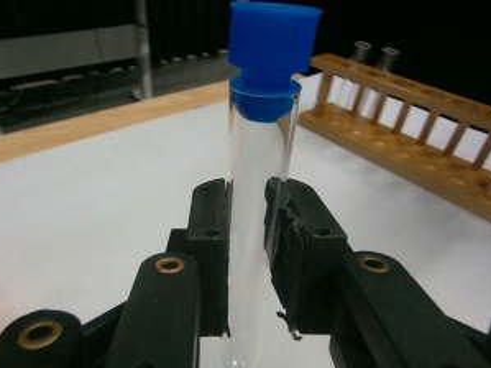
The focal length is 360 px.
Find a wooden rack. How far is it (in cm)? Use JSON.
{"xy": [483, 191], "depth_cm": 33.7}
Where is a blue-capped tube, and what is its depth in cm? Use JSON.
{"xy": [273, 28], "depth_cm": 5.7}
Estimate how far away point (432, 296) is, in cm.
25.9
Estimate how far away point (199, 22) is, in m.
2.35
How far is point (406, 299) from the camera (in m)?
0.06
